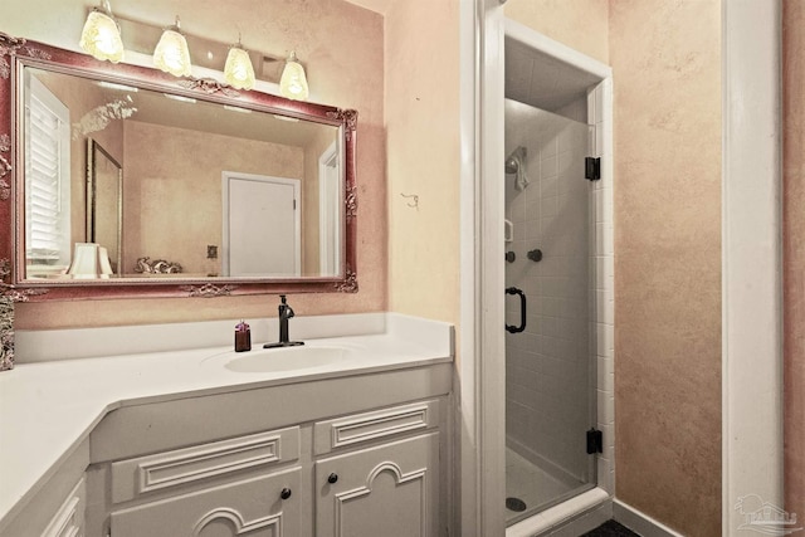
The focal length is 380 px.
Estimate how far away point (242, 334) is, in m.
1.414
